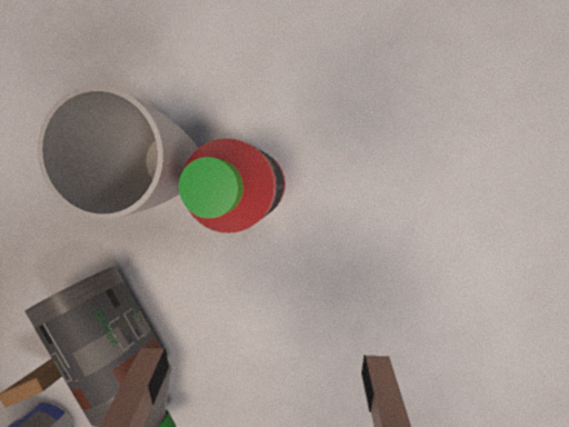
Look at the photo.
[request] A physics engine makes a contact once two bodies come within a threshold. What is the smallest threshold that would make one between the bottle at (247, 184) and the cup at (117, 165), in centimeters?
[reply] 0.6cm.
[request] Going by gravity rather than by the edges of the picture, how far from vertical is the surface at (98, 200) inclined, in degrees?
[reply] 3°.
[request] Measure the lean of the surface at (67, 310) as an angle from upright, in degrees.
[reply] 67°.
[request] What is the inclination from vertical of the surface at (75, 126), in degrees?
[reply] 3°.
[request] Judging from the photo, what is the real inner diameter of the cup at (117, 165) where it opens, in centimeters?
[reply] 6.8cm.
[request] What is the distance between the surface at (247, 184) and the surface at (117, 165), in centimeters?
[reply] 13.1cm.
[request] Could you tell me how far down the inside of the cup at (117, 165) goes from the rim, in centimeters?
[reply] 9.7cm.
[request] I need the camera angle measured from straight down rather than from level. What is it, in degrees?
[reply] 8°.
